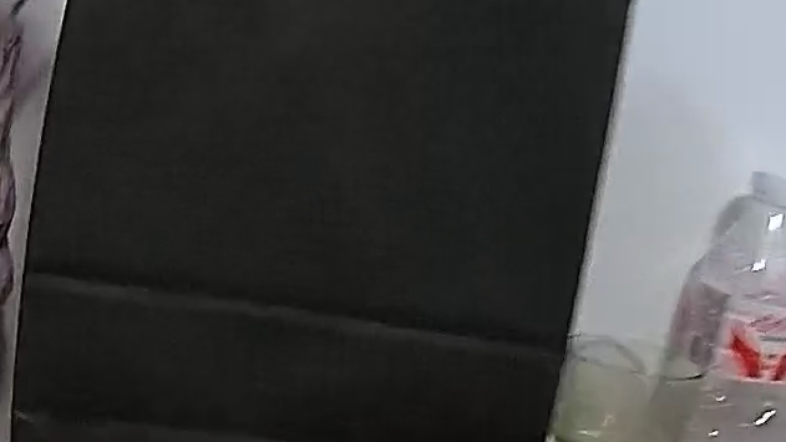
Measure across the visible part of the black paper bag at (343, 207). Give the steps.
True span ≈ 24.9 cm
Edge pixels: (40, 157), (583, 248)
Span in the image = √((583 − 40)² + (248 − 157)²) = 551 px
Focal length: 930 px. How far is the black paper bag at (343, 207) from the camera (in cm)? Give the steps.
Distance = focal length × true span / span in the image = 930 × 24.9 / 551 = 42.0 cm
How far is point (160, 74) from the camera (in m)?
0.379
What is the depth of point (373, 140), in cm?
40.6
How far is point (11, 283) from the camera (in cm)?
43.1
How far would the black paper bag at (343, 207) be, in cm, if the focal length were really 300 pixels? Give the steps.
Distance = focal length × true span / span in the image = 300 × 24.9 / 551 = 13.6 cm
